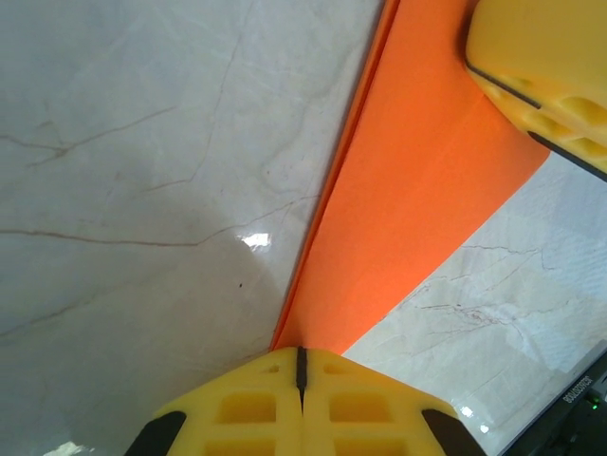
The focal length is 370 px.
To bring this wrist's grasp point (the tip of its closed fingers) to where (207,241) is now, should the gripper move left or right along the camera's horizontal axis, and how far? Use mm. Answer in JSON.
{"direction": "left", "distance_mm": 18}

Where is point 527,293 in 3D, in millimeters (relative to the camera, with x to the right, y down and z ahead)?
(110, 30, 176)

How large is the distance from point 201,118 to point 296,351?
55 mm

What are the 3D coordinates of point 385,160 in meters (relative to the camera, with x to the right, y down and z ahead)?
(0.020, -0.016, 0.087)

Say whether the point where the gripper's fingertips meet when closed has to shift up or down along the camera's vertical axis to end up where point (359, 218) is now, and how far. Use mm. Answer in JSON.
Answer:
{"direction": "up", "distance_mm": 38}

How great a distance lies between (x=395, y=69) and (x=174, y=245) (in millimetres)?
58

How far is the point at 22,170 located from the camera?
49mm

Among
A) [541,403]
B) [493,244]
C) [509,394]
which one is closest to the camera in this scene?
[493,244]

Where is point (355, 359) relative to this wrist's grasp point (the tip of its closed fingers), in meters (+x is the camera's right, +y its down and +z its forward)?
(0.016, 0.004, 0.018)

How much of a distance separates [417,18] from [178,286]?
0.07 m

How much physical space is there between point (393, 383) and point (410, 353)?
6.2cm

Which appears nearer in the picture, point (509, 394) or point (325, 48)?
point (325, 48)

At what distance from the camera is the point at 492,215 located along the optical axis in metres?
0.13

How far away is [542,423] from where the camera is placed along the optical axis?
282 mm

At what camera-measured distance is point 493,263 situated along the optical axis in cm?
14.3

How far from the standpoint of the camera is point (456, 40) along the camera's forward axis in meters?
0.09

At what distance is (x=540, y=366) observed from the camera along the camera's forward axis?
9.27 inches

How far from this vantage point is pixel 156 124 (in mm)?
57

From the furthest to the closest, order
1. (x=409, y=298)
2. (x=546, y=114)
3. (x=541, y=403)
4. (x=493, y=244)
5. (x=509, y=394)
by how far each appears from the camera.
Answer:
(x=541, y=403)
(x=509, y=394)
(x=493, y=244)
(x=409, y=298)
(x=546, y=114)

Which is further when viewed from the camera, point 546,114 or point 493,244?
point 493,244

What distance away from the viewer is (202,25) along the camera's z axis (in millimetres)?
56

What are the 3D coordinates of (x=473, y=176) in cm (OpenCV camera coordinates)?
(5.2, -1.6, 11.1)

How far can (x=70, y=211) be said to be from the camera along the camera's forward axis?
2.14 inches

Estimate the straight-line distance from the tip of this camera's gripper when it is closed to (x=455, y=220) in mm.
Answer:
64

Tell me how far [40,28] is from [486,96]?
0.10 metres

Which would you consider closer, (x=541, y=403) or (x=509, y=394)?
(x=509, y=394)
